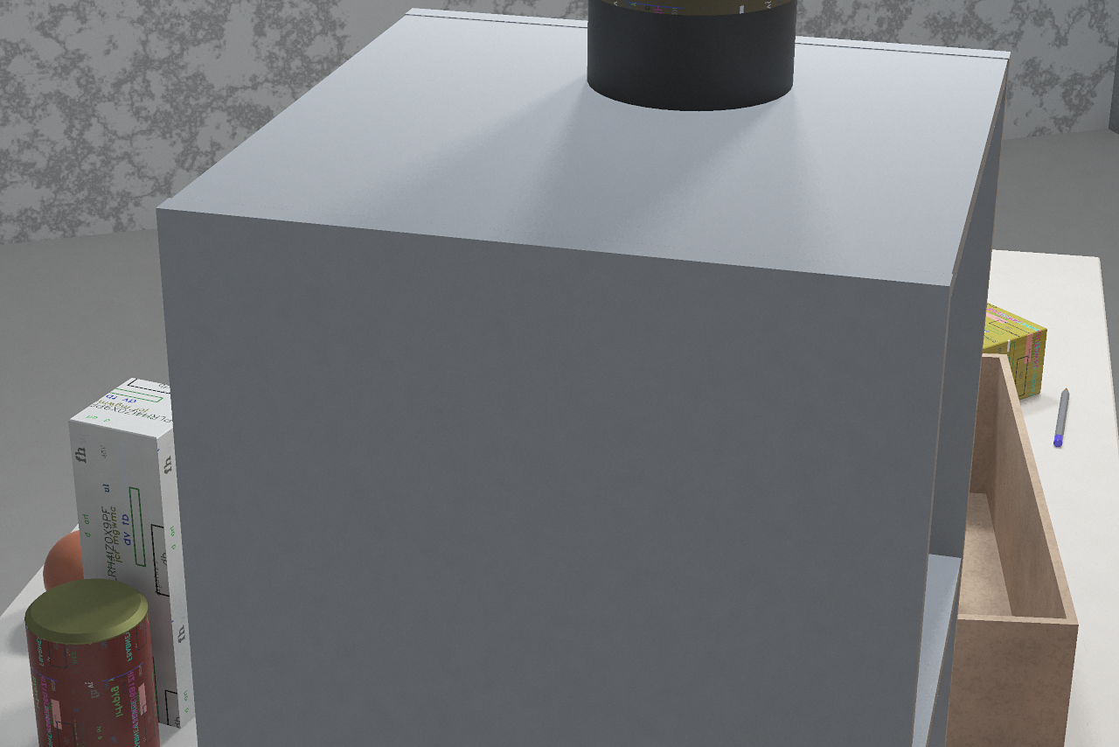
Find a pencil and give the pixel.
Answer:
(1061, 418)

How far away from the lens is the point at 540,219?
755 mm

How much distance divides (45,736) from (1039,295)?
112.0cm

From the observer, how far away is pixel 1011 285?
2081mm

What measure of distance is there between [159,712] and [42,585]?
0.696 feet

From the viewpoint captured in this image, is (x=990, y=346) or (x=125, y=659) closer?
(x=125, y=659)

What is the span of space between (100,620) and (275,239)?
0.59m

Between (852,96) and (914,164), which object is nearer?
(914,164)

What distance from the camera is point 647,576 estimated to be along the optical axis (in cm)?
77.2

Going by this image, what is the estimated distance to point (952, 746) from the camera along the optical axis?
1310 mm

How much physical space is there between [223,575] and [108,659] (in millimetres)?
491

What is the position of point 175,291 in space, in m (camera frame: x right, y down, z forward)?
(-0.140, -0.030, 0.775)

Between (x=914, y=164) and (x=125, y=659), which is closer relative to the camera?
(x=914, y=164)

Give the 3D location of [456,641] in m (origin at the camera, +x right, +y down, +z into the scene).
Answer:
(-0.039, 0.101, 0.805)

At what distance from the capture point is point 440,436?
771 millimetres

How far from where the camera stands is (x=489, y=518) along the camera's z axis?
0.78 m

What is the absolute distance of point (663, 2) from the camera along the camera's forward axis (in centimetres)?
85.6

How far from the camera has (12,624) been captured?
1.49m
